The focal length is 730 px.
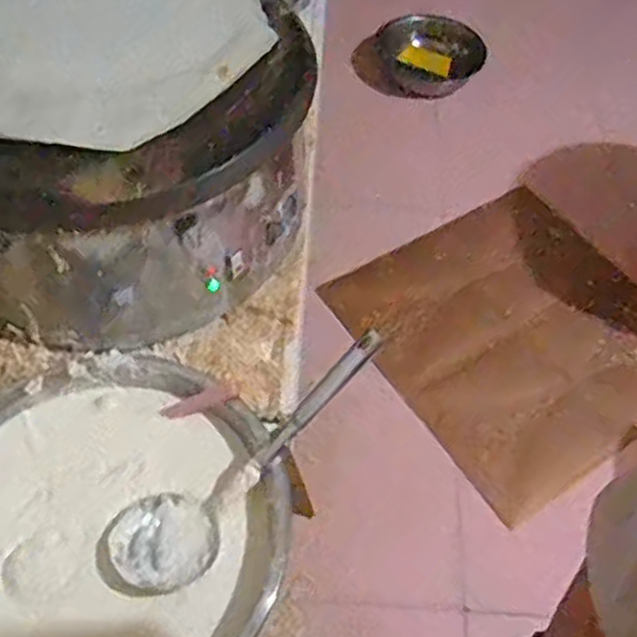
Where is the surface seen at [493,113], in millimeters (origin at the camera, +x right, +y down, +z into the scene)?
(585, -684, 2387)

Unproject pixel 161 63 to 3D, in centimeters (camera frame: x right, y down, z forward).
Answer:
(-20.4, -33.2, 94.1)

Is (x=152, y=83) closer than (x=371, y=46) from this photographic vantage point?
Yes

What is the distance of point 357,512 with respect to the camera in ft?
4.843

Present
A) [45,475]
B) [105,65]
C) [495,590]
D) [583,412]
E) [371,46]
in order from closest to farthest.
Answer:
[45,475] → [105,65] → [495,590] → [583,412] → [371,46]

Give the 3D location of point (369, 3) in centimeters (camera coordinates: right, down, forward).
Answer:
(18.4, -112.9, 255.5)

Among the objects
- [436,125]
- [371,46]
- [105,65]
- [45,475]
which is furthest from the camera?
[436,125]

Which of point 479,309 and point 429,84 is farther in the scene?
point 429,84

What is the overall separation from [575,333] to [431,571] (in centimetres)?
68.8

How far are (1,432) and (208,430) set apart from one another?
22.5 centimetres

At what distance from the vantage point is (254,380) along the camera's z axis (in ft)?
3.199

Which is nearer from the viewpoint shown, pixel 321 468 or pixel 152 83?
pixel 152 83

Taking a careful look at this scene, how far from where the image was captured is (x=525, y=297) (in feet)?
5.960

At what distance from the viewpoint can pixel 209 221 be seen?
897 mm

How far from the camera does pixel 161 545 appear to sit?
0.782 metres

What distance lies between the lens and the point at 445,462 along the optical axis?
60.52 inches

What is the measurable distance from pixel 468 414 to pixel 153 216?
3.299 feet

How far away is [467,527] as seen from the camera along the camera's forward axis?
4.864ft

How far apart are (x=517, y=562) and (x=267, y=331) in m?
0.777

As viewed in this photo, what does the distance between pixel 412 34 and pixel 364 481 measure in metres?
1.407

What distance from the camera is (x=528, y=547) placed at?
1.466m

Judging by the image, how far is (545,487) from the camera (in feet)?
5.293

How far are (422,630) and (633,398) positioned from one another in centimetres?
71.9
